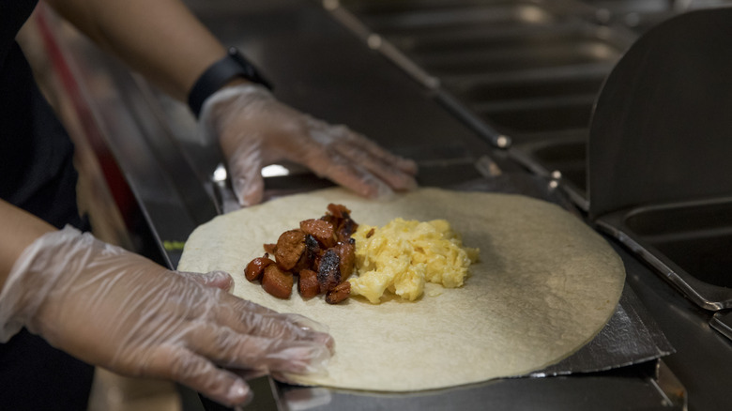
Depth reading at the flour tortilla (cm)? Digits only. 61.2
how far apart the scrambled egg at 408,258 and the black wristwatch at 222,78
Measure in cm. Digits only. 26.7
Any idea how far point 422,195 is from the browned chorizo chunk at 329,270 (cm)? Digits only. 16.1
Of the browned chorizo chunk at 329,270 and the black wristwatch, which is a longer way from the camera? black wristwatch
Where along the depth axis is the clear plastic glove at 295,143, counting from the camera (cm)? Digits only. 77.9
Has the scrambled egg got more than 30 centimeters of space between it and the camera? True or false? true
